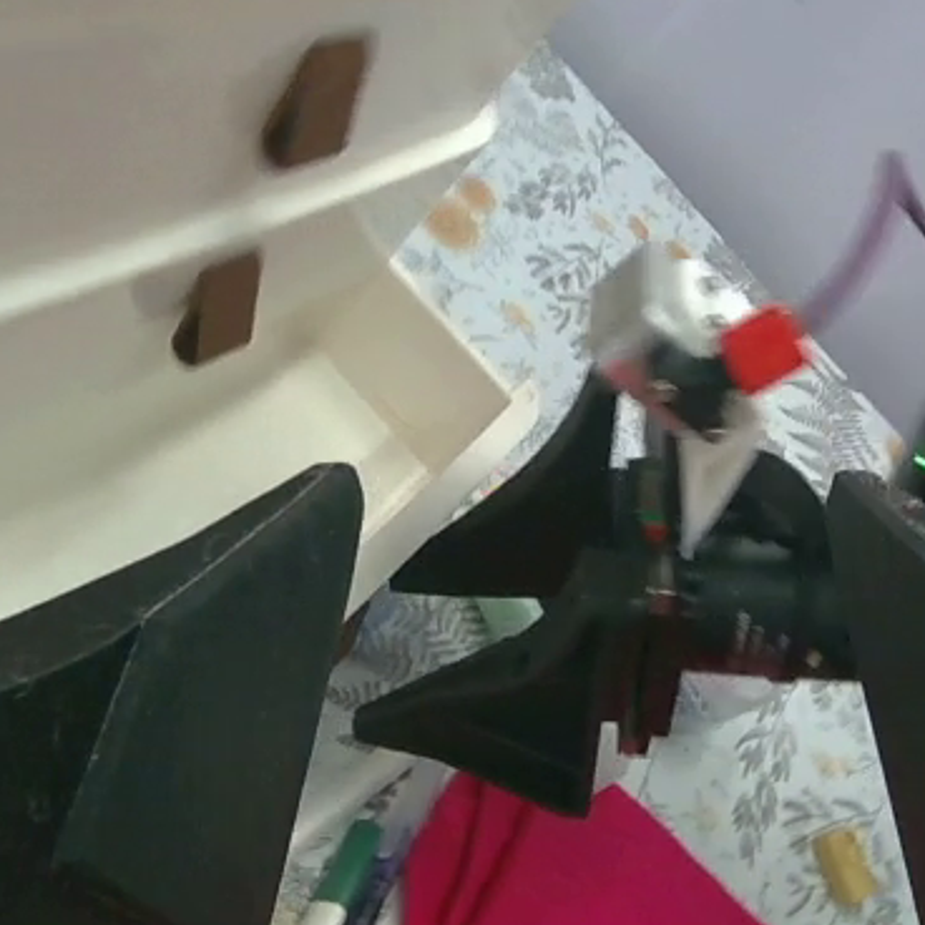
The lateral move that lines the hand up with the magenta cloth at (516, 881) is 3.0 cm left.
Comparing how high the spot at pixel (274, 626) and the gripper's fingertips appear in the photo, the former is lower.
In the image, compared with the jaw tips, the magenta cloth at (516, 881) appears lower.
